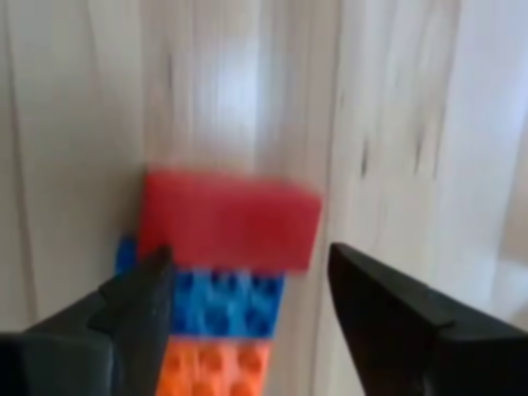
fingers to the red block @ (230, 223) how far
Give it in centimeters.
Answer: The red block @ (230, 223) is 1.4 cm away.
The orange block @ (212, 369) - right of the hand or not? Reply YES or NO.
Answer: NO
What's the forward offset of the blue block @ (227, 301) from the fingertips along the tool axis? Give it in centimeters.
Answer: 1.3 cm ahead.
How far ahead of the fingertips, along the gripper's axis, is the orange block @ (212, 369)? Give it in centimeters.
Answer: Around 0.9 cm forward.
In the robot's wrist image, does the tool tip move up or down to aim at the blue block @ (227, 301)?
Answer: Go down.
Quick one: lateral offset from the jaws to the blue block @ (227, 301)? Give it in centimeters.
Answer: Estimate: 0.7 cm to the left.
